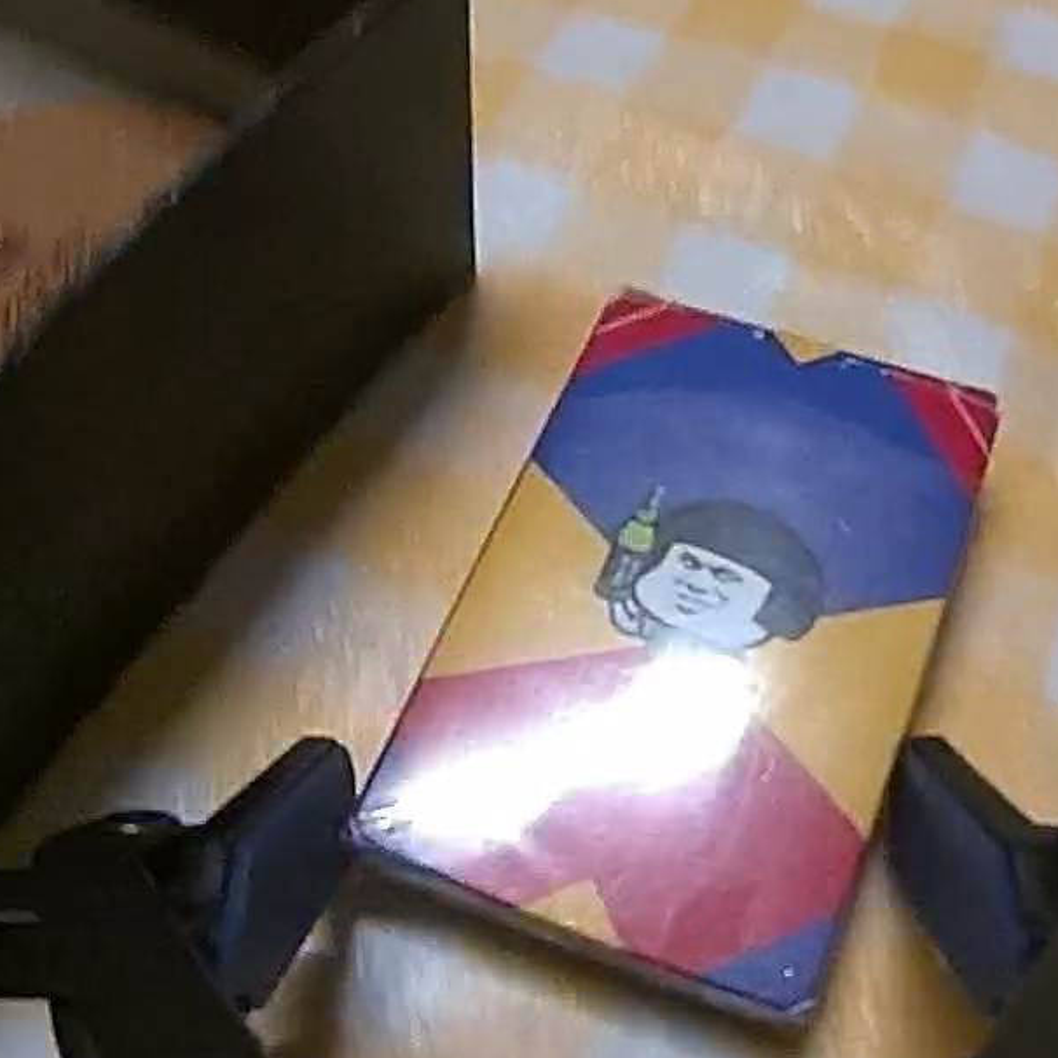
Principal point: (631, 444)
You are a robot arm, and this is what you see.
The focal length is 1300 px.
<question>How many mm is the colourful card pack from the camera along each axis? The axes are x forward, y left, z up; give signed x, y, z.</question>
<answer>[133, -3, -28]</answer>
